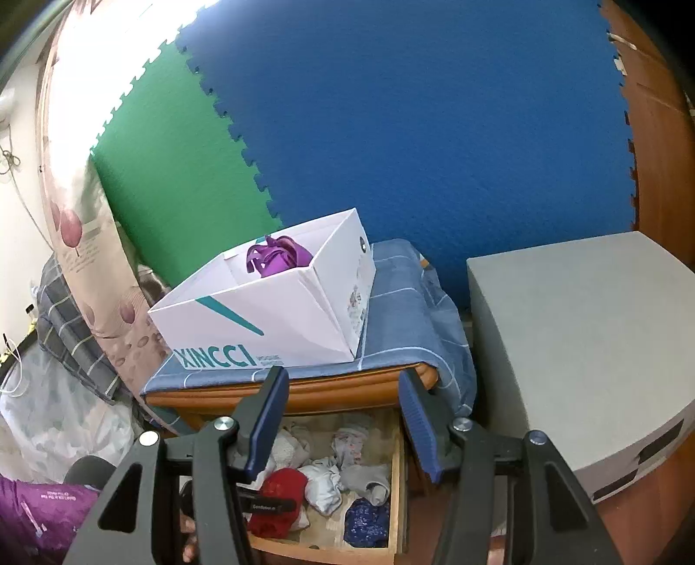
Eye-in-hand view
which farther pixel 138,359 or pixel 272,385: pixel 138,359
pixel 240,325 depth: 28.3cm
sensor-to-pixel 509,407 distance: 23.7cm
